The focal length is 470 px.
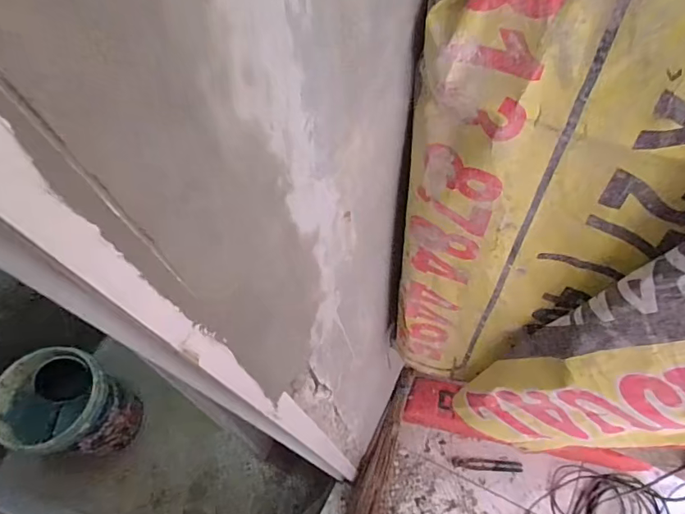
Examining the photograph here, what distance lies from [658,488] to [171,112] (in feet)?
5.425

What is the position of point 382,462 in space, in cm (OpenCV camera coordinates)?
(13.0, 64.7, 142.2)

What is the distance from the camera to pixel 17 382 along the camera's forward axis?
154.2 cm

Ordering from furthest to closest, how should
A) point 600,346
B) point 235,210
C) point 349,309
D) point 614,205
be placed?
1. point 349,309
2. point 600,346
3. point 614,205
4. point 235,210

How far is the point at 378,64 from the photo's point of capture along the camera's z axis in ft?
1.467

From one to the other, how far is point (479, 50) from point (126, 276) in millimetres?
373

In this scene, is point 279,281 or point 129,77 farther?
point 279,281

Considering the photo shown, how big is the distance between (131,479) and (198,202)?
172.0 centimetres

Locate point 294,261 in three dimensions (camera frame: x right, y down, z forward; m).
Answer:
(-0.043, 0.006, 0.456)

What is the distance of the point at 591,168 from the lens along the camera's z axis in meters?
0.480

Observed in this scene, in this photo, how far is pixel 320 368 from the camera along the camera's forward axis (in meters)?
0.675

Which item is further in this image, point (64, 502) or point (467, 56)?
point (64, 502)

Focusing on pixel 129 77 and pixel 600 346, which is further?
pixel 600 346

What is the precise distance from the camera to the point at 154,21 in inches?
9.23

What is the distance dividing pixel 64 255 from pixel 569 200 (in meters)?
0.485

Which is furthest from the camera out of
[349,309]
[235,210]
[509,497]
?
[509,497]

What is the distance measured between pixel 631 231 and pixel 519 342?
283 mm

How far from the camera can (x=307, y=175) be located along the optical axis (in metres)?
0.413

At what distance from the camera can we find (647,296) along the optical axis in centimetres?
49.8

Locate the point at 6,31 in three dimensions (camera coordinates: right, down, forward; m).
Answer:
(-0.118, -0.080, 0.189)

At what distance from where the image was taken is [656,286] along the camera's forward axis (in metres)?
0.486

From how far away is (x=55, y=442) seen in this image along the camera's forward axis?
1509mm

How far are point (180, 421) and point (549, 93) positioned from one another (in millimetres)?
1708
